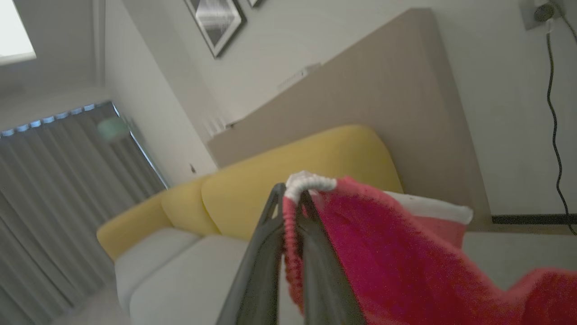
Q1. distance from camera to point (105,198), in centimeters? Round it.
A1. 272

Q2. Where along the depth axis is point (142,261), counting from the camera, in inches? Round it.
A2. 60

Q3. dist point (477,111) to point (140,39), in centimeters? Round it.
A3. 206

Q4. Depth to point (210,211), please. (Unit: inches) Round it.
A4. 56

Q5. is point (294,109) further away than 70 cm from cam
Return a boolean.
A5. True

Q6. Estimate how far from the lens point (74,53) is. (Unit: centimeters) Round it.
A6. 212

